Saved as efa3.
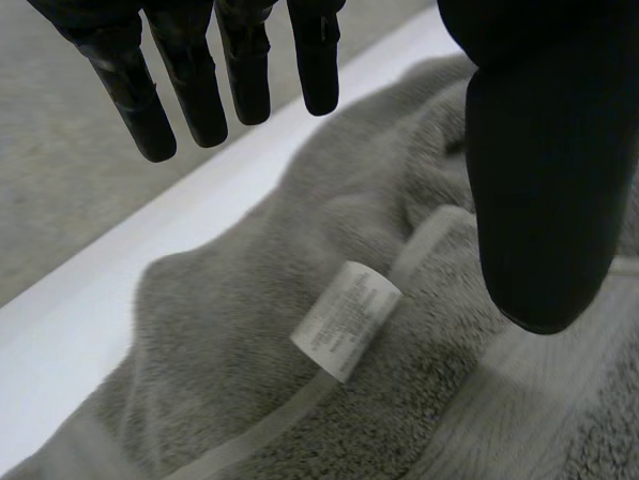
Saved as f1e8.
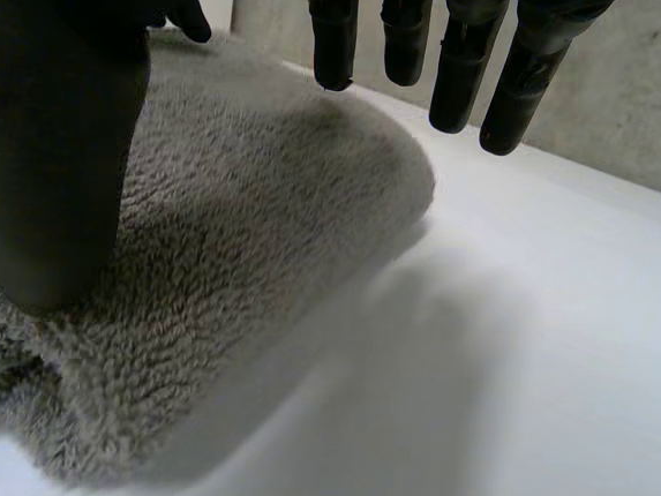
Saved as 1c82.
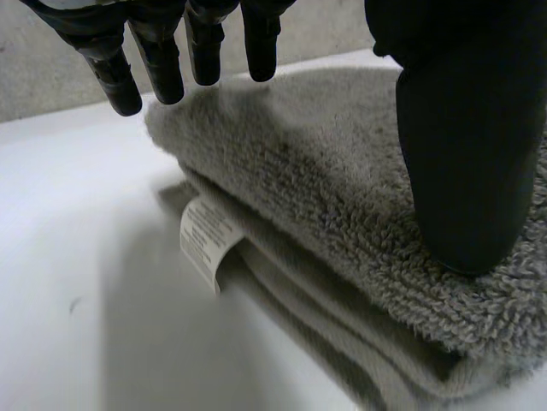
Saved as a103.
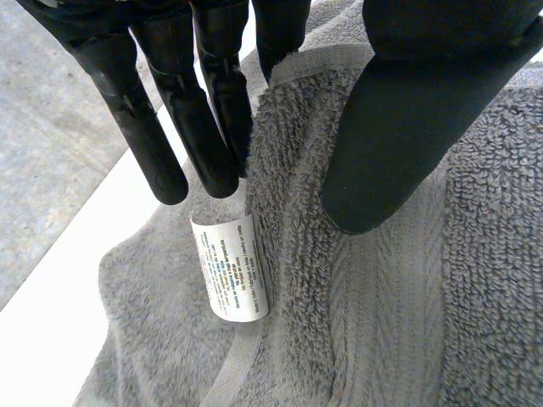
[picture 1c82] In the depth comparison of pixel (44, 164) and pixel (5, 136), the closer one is pixel (44, 164).
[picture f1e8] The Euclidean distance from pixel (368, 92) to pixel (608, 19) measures thirty-two centimetres.
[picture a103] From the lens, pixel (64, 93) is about fifty-eight centimetres away.
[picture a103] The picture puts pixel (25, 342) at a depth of forty-two centimetres.
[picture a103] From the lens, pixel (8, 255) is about fifty-three centimetres away.
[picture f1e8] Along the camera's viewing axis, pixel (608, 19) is fifty-two centimetres out.
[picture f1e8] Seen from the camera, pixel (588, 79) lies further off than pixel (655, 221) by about eleven centimetres.
